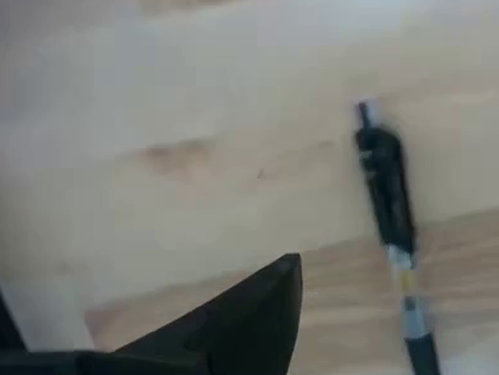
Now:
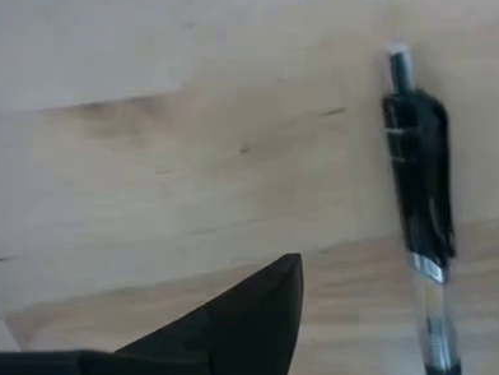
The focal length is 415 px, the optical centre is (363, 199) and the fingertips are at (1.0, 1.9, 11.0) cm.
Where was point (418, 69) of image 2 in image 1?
[381, 112]
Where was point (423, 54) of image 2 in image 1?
[387, 102]
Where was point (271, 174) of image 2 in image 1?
[282, 191]
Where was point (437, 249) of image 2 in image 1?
[404, 242]
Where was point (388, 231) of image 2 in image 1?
[369, 231]
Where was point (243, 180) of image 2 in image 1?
[262, 197]
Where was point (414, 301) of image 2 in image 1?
[392, 287]
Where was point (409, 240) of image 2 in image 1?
[383, 237]
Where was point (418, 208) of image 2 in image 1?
[386, 212]
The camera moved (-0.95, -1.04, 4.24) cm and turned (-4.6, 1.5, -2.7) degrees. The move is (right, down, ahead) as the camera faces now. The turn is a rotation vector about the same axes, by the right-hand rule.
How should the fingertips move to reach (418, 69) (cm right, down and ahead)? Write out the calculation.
In image 1: (381, 112)
Lens distortion: small
Without the rotation = (381, 112) rotated by (4.6, -1.5, 2.7) degrees = (375, 77)
Shift in x = 375 - 418 = -43 px
Pixels from centre = 375 - 363 = 12 px
Depth = (focal length · move right - pixels from centre · move ahead) / shift = (415 · (-0.95) - 12 · 4.24) / (-43) = (-394.25 - 50.88) / (-43) = -445.13 / (-43) = 10.4 cm
Right of the camera = (x - centre x) · depth / focal length = (418 - 363) · 10.4 / 415 = 1.4 cm
Down from the camera = (y - centre y) · depth / focal length = (69 - 199) · 10.4 / 415 = -3.3 cm
From the fingertips = (right, down, depth) - fingertips = (1.4, -3.3, 10.4) - (1.0, 1.9, 11.0) = (0.4, -5.2, -0.6) cm
If I closed now, would that point be between the fingertips? no
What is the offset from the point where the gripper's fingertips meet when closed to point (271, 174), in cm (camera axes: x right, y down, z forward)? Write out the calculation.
In image 1: (282, 191)
Lens distortion: small
Without the rotation = (282, 191) rotated by (4.6, -1.5, 2.7) degrees = (271, 153)
Shift in y = 153 - 174 = -21 px
Pixels from centre = 153 - 199 = -46 px
Depth = (focal length · move down - pixels from centre · move ahead) / shift = (415 · (-1.04) - (-46) · 4.24) / (-21) = (-431.6 - (-195.04)) / (-21) = -236.56 / (-21) = 11.3 cm
Right of the camera = (x - centre x) · depth / focal length = (271 - 363) · 11.3 / 415 = -2.5 cm
Down from the camera = (y - centre y) · depth / focal length = (174 - 199) · 11.3 / 415 = -0.7 cm
From the fingertips = (right, down, depth) - fingertips = (-2.5, -0.7, 11.3) - (1.0, 1.9, 11.0) = (-3.5, -2.6, 0.3) cm
If I closed now, would that point be between the fingertips? no
